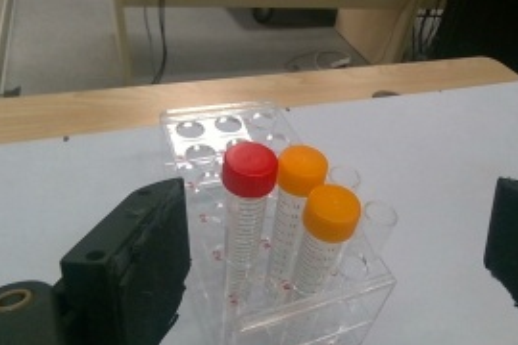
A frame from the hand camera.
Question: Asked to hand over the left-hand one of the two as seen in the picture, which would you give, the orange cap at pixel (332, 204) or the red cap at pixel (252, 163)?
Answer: The red cap.

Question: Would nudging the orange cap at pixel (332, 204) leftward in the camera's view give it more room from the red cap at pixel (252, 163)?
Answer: No.

